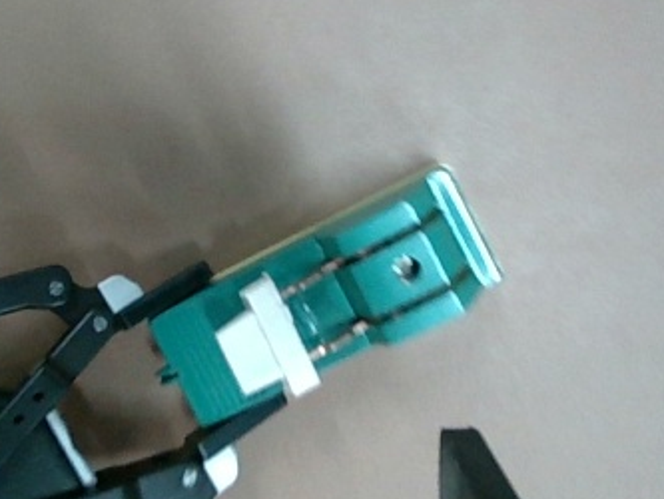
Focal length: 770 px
Question: What's the distance to the spot at pixel (591, 442) from the camera position (centimeters)? Number only.
Answer: 31.0

Question: Checking: how far is the switch at (361, 290) from my camera right now (centimeters)? Number only.
Answer: 25.4

Question: Guess how far the spot at pixel (643, 400) is from the lens. Use centimeters. Number only.
Answer: 30.8

Question: Tell me the distance from the camera to the spot at pixel (272, 332). Use centimeters. Number only.
Answer: 26.0

